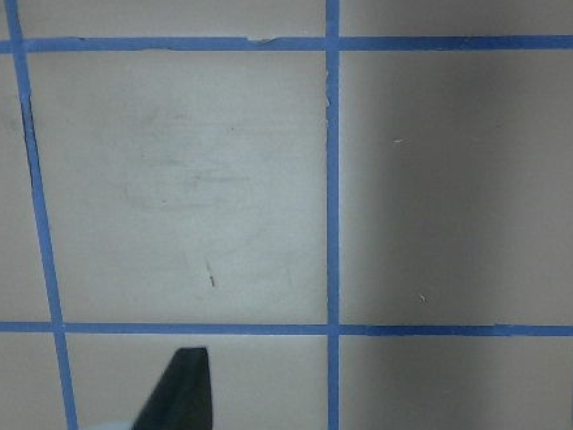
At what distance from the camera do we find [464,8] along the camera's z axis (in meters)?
0.437

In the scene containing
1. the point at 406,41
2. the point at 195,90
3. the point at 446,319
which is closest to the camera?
the point at 406,41

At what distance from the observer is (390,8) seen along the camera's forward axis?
1.457 feet

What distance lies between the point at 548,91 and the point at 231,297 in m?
0.308

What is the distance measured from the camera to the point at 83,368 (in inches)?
22.39

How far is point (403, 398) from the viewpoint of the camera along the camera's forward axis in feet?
1.775

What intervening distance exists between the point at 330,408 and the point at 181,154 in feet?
0.857

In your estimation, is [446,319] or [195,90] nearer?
[195,90]

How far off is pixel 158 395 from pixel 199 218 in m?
0.393

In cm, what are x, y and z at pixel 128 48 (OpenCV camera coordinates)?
(-12.0, -12.7, 47.8)

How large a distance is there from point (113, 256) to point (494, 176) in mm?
322

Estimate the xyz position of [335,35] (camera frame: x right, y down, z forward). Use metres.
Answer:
(0.037, -0.135, 0.455)

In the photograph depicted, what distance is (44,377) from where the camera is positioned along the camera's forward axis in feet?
1.891

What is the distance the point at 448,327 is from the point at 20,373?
387 millimetres

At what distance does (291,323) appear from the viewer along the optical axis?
532 mm

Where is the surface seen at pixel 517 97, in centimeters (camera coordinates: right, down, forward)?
(17.7, -9.0, 45.1)

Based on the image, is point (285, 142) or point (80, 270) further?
point (80, 270)

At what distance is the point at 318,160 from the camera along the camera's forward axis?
1.593 ft

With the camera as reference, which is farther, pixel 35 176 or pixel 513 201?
pixel 35 176

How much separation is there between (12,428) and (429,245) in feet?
1.388

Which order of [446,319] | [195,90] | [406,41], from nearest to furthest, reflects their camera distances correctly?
1. [406,41]
2. [195,90]
3. [446,319]

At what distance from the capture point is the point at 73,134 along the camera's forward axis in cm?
50.4

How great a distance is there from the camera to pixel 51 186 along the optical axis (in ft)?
1.704
